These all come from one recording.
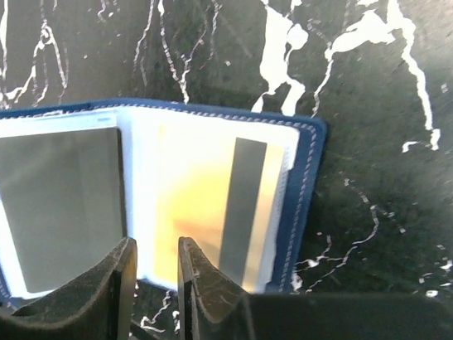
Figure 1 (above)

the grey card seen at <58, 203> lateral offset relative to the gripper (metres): 0.042 to the left
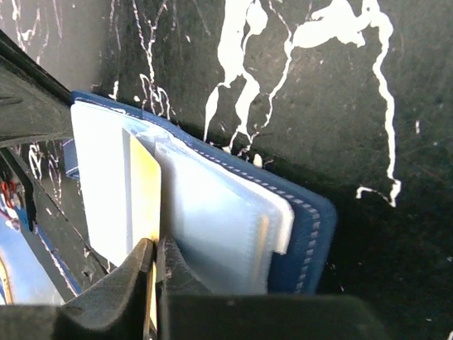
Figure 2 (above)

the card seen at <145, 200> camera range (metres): 0.160
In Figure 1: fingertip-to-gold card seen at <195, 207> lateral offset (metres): 0.018 to the right
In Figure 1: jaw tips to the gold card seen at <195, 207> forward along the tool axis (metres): 0.021
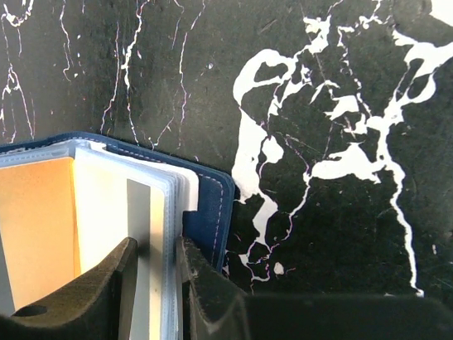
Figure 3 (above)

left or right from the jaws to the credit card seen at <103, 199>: left
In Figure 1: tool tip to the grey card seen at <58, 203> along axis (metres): 0.018
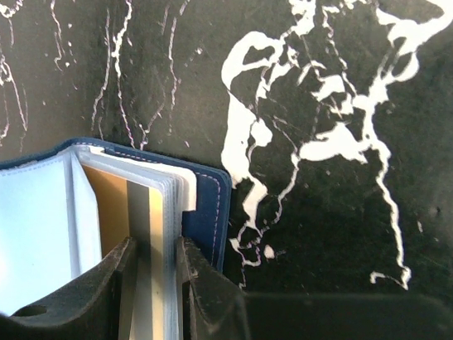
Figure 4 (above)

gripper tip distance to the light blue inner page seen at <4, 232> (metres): 0.060
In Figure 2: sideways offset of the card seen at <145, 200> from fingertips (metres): 0.004 to the left
